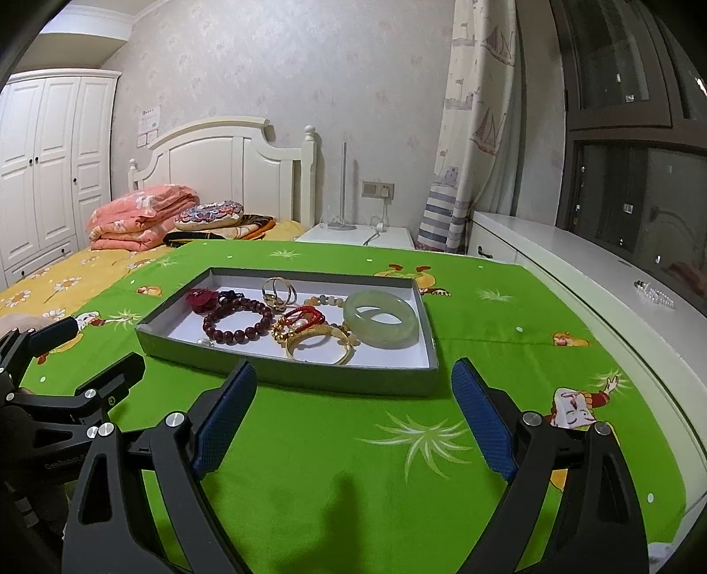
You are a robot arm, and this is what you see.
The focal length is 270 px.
Question: Say how much deeper the spot at pixel (214,137) sits than the spot at pixel (207,237).
Answer: 26.9 cm.

Question: Estimate the camera's range to the spot at pixel (283,330).
Answer: 28.1 cm.

Question: Say the depth of the spot at pixel (514,155).
Answer: 80.7 cm.

